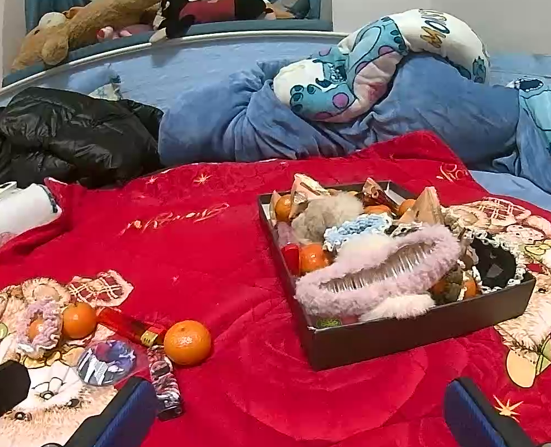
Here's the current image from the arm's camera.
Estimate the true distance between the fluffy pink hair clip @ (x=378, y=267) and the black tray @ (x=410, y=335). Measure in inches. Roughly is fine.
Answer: 2 in
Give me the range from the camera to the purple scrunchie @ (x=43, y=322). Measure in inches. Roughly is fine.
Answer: 10 in
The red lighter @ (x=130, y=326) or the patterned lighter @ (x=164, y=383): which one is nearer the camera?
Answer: the patterned lighter
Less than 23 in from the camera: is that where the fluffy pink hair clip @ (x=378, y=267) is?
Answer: yes
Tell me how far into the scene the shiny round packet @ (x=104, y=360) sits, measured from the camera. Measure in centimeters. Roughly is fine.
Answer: 25 cm
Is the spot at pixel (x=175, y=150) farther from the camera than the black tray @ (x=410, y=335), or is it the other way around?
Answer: the spot at pixel (x=175, y=150)
